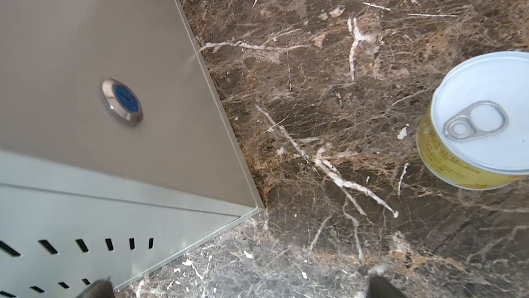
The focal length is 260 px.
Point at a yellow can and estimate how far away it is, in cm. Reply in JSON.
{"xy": [510, 121], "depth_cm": 16.0}
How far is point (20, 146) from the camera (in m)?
0.083
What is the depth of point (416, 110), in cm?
23.7
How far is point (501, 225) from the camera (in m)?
0.193
